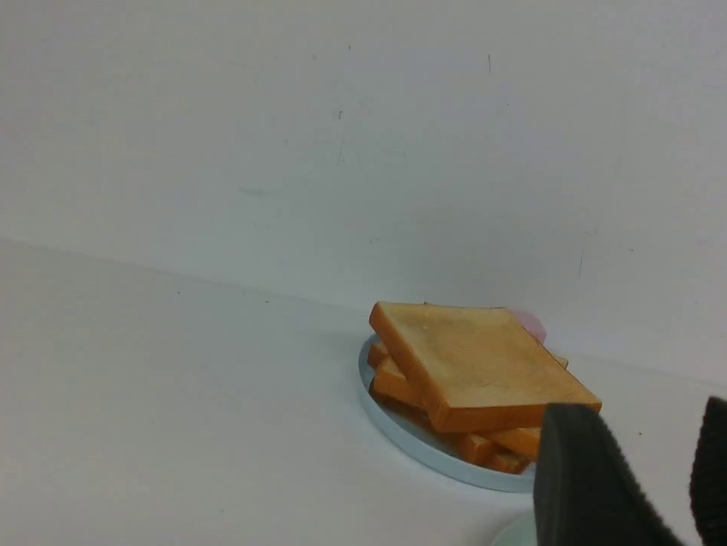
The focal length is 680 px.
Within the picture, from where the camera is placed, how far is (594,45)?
0.516 meters

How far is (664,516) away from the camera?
1.464 ft

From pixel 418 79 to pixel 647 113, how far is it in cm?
18.6

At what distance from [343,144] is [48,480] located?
0.316 m

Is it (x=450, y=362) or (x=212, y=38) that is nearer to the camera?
(x=450, y=362)

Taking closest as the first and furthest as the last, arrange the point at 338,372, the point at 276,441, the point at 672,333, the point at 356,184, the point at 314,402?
1. the point at 276,441
2. the point at 314,402
3. the point at 338,372
4. the point at 356,184
5. the point at 672,333

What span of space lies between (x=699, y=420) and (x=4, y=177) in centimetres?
60.5

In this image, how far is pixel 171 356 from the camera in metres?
0.471

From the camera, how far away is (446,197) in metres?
0.566

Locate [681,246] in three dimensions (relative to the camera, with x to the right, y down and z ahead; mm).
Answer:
(279, -24, 595)

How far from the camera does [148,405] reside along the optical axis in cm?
41.8

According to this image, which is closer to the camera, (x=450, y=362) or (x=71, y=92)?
(x=450, y=362)

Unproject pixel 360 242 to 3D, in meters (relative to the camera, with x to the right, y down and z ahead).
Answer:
(-0.002, -0.026, 0.581)

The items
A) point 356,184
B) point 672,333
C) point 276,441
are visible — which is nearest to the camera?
point 276,441

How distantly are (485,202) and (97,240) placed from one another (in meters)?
0.322

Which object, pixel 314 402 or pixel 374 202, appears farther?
pixel 374 202

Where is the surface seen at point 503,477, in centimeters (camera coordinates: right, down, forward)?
(8.5, 12.5, 41.5)

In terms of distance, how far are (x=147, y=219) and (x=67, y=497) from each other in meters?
0.273

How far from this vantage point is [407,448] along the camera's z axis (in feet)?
1.425

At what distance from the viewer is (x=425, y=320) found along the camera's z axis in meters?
0.465

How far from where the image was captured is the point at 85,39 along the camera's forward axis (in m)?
0.499

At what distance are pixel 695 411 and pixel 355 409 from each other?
326 mm

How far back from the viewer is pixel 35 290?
19.87 inches
